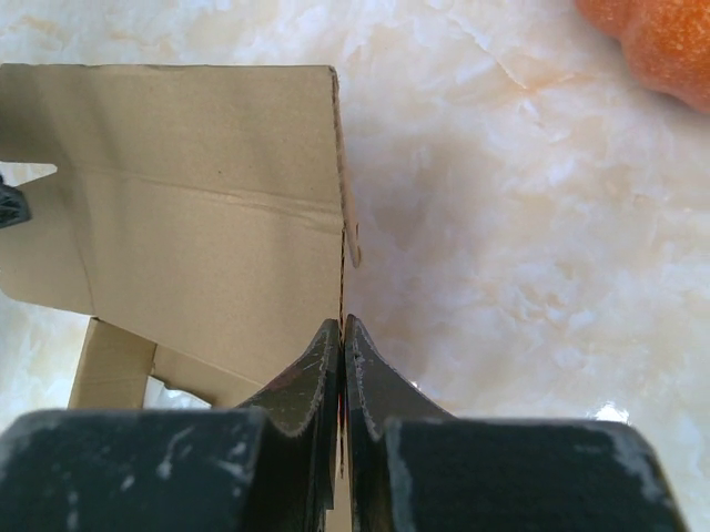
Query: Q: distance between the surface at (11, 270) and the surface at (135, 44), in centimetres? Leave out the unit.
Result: 21.9
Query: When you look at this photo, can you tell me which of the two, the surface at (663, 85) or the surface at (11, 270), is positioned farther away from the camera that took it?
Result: surface at (11, 270)
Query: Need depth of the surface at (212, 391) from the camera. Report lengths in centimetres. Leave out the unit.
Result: 28.0
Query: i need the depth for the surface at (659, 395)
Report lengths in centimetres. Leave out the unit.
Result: 21.7
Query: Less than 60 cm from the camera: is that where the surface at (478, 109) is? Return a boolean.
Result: True
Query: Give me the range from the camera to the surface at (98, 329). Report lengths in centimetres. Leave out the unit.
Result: 26.1
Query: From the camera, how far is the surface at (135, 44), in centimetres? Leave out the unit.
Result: 35.2
